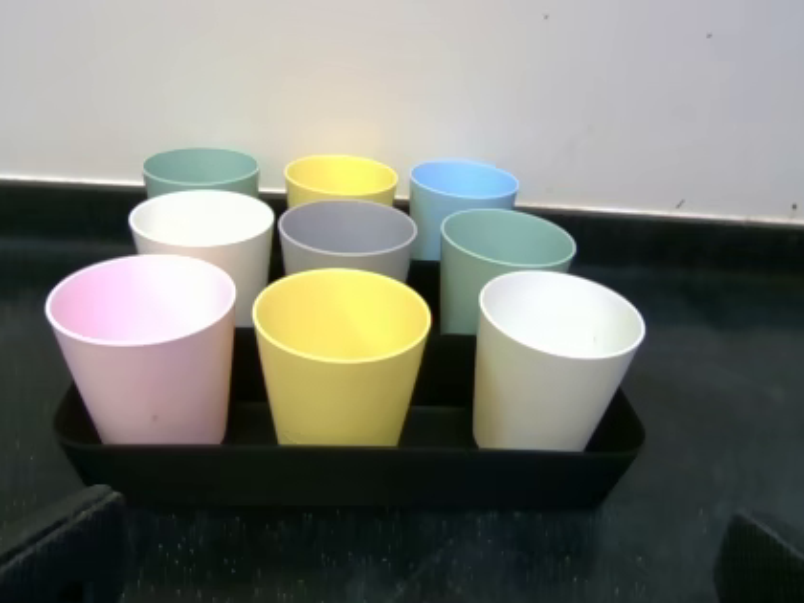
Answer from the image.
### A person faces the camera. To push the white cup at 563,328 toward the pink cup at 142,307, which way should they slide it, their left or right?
right

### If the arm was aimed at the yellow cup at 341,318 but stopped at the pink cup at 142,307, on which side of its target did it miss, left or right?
left

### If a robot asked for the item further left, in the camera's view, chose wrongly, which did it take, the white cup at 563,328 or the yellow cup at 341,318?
the white cup

